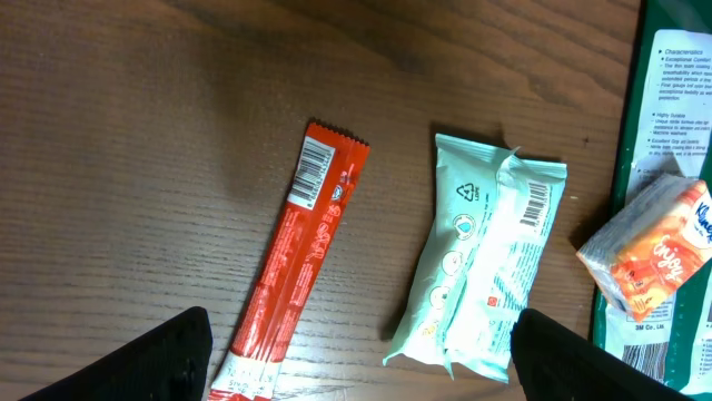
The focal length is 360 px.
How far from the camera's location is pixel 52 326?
0.569 ft

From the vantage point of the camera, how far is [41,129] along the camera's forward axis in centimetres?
15.8

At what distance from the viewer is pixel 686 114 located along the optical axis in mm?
213

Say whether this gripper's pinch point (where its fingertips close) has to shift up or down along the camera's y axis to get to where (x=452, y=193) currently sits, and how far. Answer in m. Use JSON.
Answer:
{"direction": "up", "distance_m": 0.038}

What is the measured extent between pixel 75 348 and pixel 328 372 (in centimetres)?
13.0

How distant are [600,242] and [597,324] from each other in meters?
0.06

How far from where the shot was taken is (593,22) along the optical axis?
0.20 m

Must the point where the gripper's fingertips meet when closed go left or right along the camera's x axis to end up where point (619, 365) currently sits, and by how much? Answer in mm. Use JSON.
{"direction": "right", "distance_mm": 48}

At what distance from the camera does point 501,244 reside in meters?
0.19

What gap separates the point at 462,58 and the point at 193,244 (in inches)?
6.67

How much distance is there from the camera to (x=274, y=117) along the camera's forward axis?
17.8 cm

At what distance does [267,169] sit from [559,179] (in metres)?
0.16

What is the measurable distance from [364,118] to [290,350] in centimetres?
13.3

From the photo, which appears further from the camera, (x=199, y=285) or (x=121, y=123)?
(x=199, y=285)

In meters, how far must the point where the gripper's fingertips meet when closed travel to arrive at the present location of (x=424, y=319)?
0.10

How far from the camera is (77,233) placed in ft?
0.55

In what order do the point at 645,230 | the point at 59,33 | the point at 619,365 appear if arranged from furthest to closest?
the point at 645,230, the point at 59,33, the point at 619,365

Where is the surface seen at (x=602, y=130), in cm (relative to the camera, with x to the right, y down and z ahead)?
(14.9, -4.3, 21.8)

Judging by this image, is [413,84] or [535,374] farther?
[413,84]

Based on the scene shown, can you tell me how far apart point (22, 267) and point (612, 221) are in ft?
1.03

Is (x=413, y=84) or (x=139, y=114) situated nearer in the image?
(x=139, y=114)

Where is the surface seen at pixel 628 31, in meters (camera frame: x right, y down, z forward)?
(0.158, -0.100, 0.210)

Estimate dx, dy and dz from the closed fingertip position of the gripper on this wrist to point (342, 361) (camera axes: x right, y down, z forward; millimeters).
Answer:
(-9, 59, 114)

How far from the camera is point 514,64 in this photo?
19.9 cm

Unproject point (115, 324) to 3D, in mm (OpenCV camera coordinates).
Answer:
(-122, 62, 179)

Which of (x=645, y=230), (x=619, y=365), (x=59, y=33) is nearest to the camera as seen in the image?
(x=619, y=365)

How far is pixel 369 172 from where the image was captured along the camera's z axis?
7.57 inches
